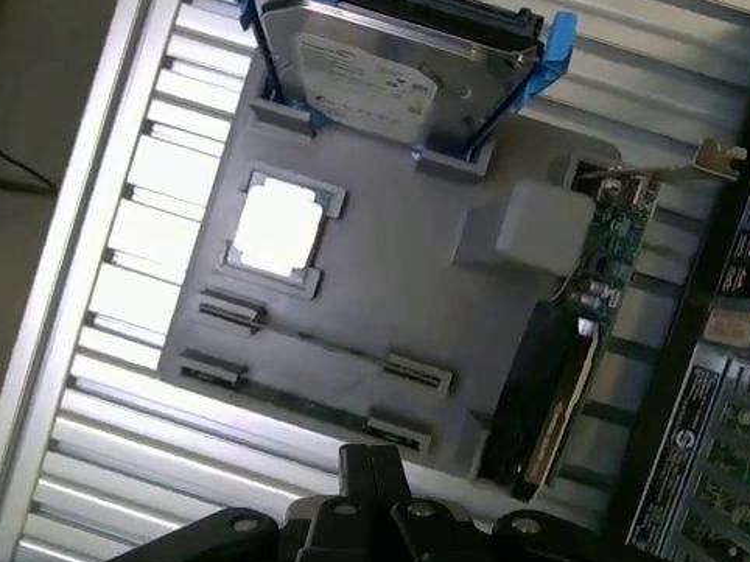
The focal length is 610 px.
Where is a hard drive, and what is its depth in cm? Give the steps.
Position in the image: (371, 70)
Opposite edges: (240, 3), (531, 96)
Apparent size = sqrt((531 - 240)**2 + (96 - 3)**2) = 305 px
Actual size ~ 11.0 cm
Distance = focal length * actual size / apparent size = 610 * 11.0 / 305 = 22.0 cm
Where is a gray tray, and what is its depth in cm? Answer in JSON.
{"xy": [403, 287], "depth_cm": 34.9}
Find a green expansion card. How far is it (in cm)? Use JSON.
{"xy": [599, 263], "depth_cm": 28.1}
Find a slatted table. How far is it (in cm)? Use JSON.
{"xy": [145, 232], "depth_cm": 36.4}
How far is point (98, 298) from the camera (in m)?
0.366
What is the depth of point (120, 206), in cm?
36.4
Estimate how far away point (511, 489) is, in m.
0.284
